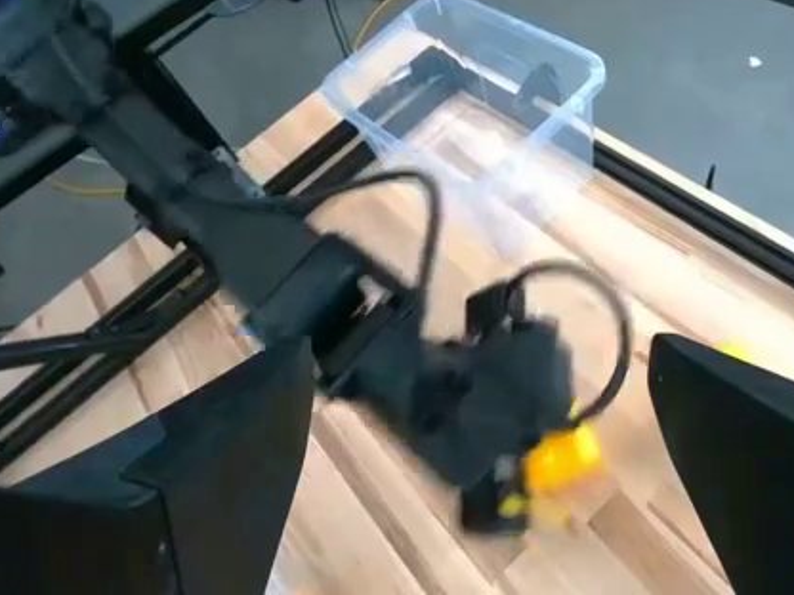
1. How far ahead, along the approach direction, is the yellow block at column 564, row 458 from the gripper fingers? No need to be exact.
approximately 31 cm
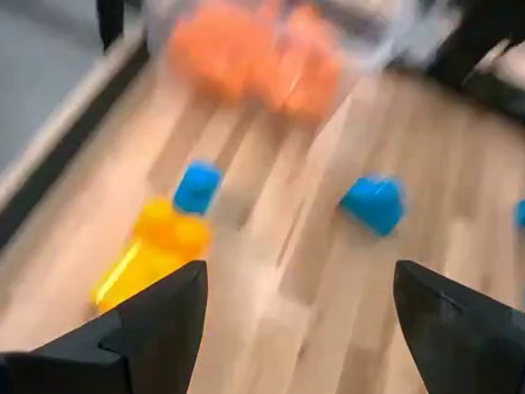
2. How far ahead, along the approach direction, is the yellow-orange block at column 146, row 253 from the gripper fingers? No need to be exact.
approximately 18 cm
